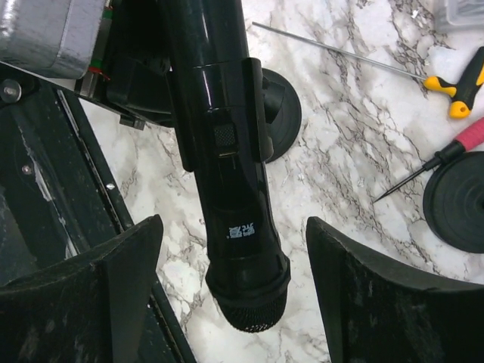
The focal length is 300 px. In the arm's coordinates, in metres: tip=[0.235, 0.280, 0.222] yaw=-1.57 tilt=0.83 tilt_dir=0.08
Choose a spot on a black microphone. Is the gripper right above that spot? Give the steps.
Black microphone: at (234, 190)
Where the gripper would land: (232, 222)
Gap right in the image ~ 0.003 m
Gap up in the image ~ 0.017 m
Image right, in the arm's axes = (cos(yaw), sin(yaw)) = (cos(-1.57), sin(-1.57)) = (0.001, -1.000)
Image up, in the arm's axes = (-sin(yaw), cos(yaw)) = (1.000, 0.001)
Move = gap right * image right + gap up * image up = 0.003 * (0.001, -1.000) + 0.017 * (1.000, 0.001) = (0.017, -0.003) m
Target = tip + move = (0.235, 0.280) + (0.017, -0.003) = (0.252, 0.277) m
Distance to move = sqrt(0.017**2 + (-0.003)**2) = 0.017 m
Lined up (within 0.02 m)? 0.017 < 0.02, so yes
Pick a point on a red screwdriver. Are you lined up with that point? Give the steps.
Red screwdriver: at (454, 151)
Where the gripper would land: (232, 222)
Gap right in the image ~ 0.213 m
Gap up in the image ~ 0.043 m
Image right, in the arm's axes = (cos(yaw), sin(yaw)) = (cos(-1.57), sin(-1.57)) = (0.001, -1.000)
Image up, in the arm's axes = (-sin(yaw), cos(yaw)) = (1.000, 0.001)
Move = gap right * image right + gap up * image up = 0.213 * (0.001, -1.000) + 0.043 * (1.000, 0.001) = (0.043, -0.213) m
Target = tip + move = (0.235, 0.280) + (0.043, -0.213) = (0.278, 0.067) m
Distance to move = sqrt(0.043**2 + (-0.213)**2) = 0.217 m
Lined up (within 0.02 m)? 0.217 >= 0.02, so no
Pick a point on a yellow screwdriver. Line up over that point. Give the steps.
Yellow screwdriver: at (454, 87)
Where the gripper would land: (232, 222)
Gap right in the image ~ 0.213 m
Gap up in the image ~ 0.111 m
Image right, in the arm's axes = (cos(yaw), sin(yaw)) = (cos(-1.57), sin(-1.57)) = (0.001, -1.000)
Image up, in the arm's axes = (-sin(yaw), cos(yaw)) = (1.000, 0.001)
Move = gap right * image right + gap up * image up = 0.213 * (0.001, -1.000) + 0.111 * (1.000, 0.001) = (0.111, -0.213) m
Target = tip + move = (0.235, 0.280) + (0.111, -0.213) = (0.346, 0.067) m
Distance to move = sqrt(0.111**2 + (-0.213)**2) = 0.240 m
Lined up to begin with (within 0.02 m)? 0.240 >= 0.02, so no
